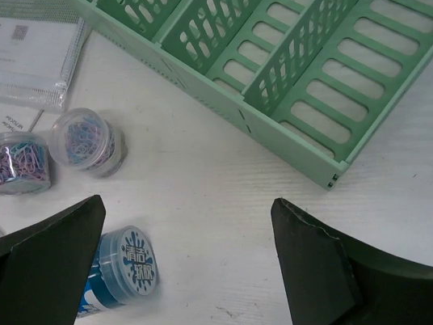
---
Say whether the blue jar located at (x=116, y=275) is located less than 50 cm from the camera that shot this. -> yep
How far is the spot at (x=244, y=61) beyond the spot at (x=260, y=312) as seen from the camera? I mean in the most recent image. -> roughly 4.8 cm
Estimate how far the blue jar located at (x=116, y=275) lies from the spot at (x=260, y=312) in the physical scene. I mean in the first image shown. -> roughly 12.6 cm
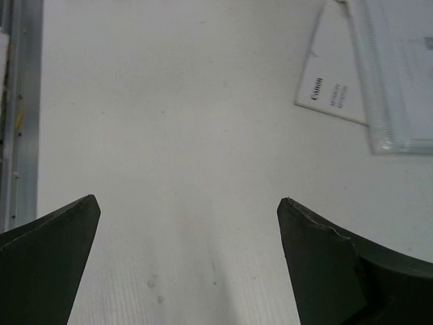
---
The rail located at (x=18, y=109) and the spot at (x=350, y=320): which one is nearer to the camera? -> the spot at (x=350, y=320)
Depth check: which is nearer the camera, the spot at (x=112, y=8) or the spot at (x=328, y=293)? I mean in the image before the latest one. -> the spot at (x=328, y=293)
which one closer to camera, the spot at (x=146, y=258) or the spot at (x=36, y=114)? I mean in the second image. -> the spot at (x=146, y=258)
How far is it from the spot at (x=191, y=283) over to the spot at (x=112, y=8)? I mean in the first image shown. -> roughly 26.3 cm
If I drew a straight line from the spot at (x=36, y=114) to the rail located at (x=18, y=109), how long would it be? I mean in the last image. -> roughly 4.1 cm
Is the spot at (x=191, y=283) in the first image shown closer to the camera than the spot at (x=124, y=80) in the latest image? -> yep
